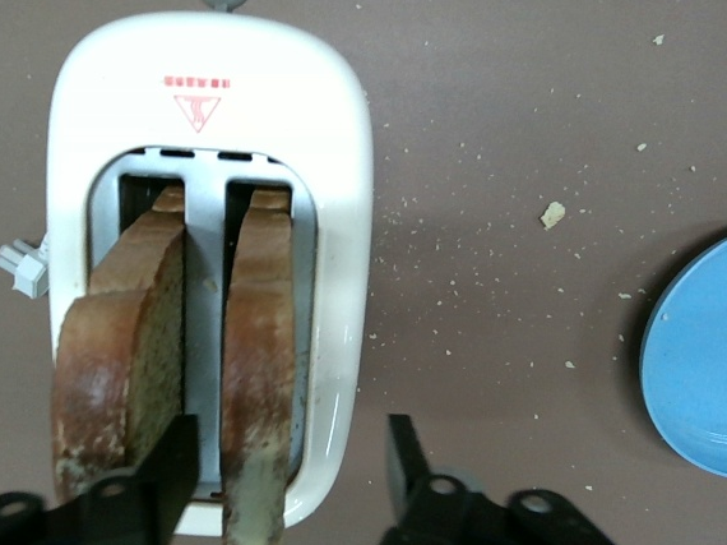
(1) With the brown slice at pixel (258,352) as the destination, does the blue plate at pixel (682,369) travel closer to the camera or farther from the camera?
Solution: Closer
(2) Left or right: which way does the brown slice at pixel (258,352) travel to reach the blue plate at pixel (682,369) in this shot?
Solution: Right
